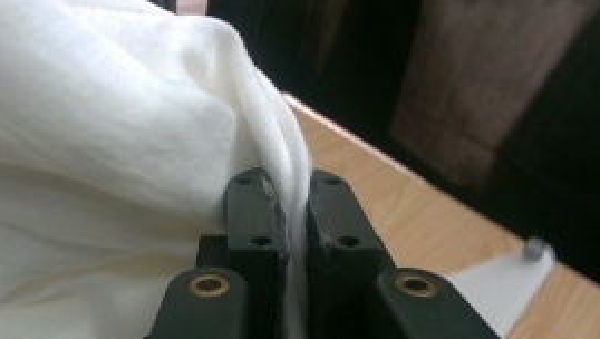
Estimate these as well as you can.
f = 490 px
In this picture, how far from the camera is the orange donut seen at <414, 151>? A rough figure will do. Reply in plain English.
I can't see the orange donut here.
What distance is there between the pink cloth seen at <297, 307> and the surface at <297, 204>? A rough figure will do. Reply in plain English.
I don't see a pink cloth.
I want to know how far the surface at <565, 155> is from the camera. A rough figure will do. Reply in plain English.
The camera depth at the surface at <565, 155> is 120 cm.
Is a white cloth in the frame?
Yes
